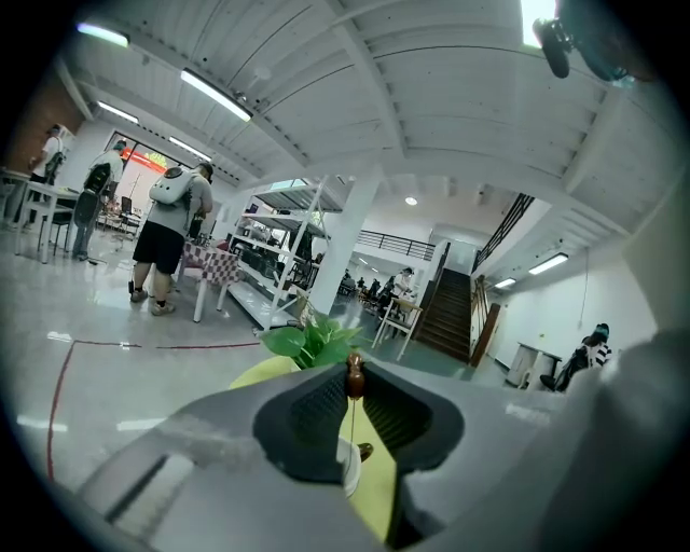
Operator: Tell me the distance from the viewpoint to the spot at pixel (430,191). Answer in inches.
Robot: 214.6
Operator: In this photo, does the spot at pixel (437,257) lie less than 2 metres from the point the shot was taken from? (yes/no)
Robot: No.
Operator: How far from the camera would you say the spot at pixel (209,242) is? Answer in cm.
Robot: 146.0
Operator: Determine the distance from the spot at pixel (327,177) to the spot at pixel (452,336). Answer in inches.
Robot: 140.4
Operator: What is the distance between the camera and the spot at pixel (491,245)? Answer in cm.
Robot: 414.2
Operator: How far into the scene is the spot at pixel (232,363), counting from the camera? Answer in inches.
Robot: 41.6
